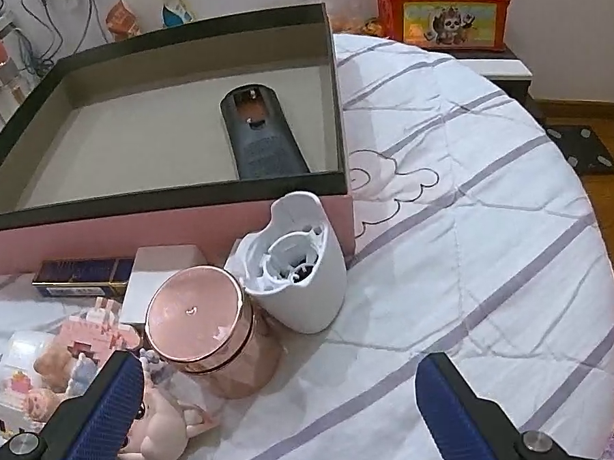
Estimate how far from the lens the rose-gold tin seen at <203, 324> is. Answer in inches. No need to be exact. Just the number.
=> 6
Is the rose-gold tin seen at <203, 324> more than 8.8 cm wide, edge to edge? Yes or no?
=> no
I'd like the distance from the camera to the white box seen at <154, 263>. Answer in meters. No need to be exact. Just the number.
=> 0.23
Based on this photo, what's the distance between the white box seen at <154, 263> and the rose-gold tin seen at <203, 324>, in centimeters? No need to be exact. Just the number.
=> 8
